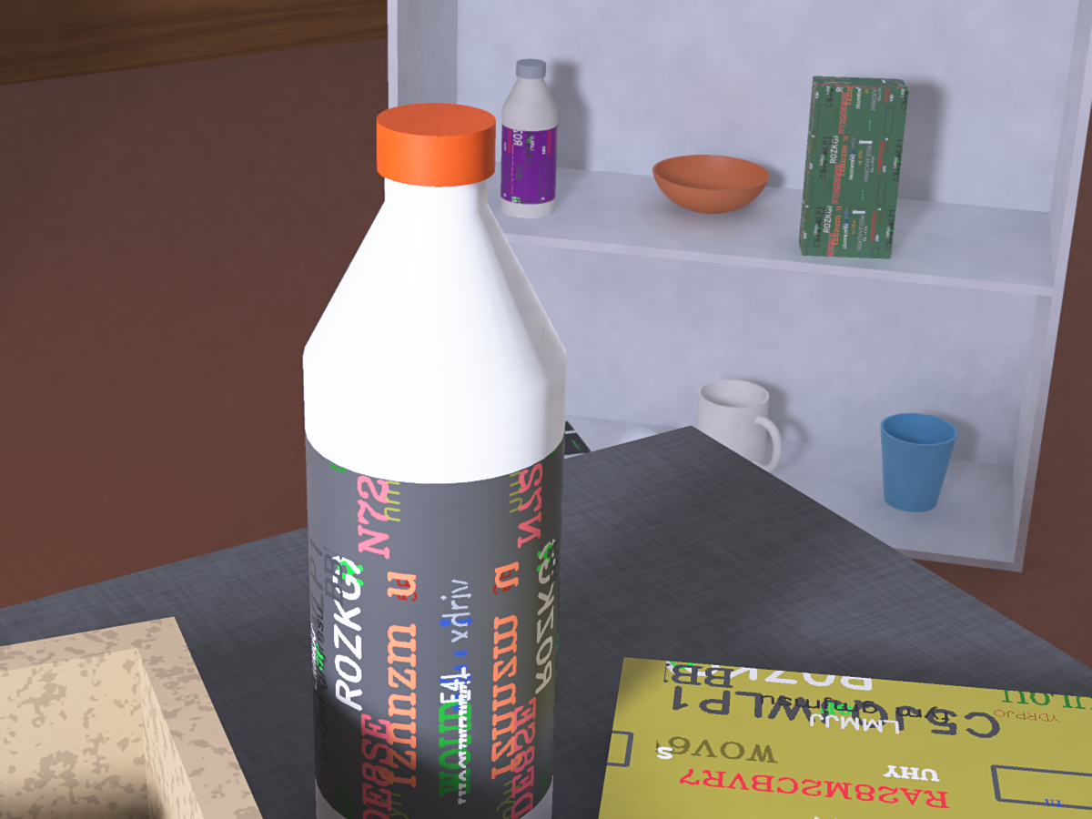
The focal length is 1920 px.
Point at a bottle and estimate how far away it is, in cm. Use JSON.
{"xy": [434, 499], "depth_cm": 48.9}
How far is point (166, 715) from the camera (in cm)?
47.9
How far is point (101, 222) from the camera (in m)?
2.854
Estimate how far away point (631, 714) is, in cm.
57.6
